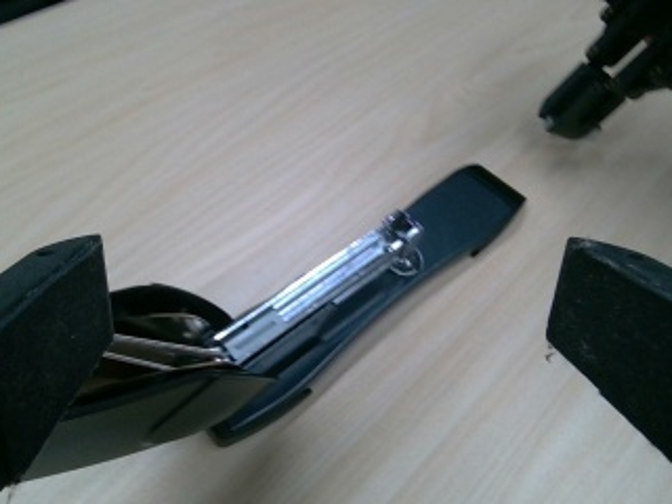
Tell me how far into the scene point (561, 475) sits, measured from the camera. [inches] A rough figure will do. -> 9 inches.
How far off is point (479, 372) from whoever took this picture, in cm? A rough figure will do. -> 25 centimetres.
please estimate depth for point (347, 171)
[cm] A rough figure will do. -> 32 centimetres.
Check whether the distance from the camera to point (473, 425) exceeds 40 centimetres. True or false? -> False.
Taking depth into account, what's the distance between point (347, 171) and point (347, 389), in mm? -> 153 millimetres.
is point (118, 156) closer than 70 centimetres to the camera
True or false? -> True.
